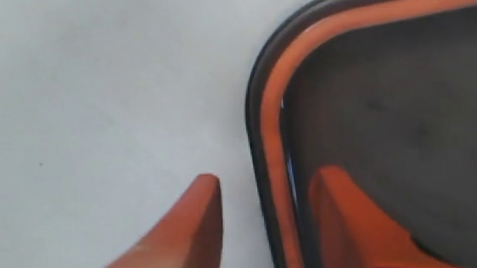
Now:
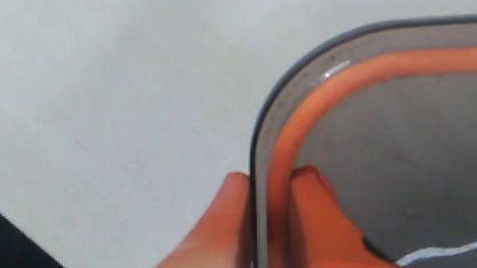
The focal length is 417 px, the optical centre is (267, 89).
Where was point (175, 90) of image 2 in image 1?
[76, 63]
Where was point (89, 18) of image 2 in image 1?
out of view
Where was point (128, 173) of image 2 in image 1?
[16, 167]
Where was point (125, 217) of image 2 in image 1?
[15, 220]
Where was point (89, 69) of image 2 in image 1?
out of view
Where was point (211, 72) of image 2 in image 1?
[127, 42]
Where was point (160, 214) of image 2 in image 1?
[62, 218]
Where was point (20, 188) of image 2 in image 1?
out of view
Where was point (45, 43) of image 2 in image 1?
out of view
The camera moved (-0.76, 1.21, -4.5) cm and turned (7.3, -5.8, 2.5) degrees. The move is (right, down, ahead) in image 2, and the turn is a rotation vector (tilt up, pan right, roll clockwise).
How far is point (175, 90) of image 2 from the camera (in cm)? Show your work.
In image 1: (76, 63)
Lens distortion: small
With the camera's turn undone = (76, 63) rotated by (-7.3, 5.8, -2.5) degrees = (125, 123)
Disparity in x = 125 - 175 = -50 px
Pixels from centre = 125 - 267 = -142 px
Depth = (focal length · move right - pixels from centre · move ahead) / disparity = (417 · (-0.76) - (-142) · (-4.5)) / (-50) = (-316.92 - 639) / (-50) = -955.92 / (-50) = 19.1 cm
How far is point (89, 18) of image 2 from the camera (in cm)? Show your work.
In image 1: out of view, so can't triangulate
Depth by eye ≈ 19.2 cm
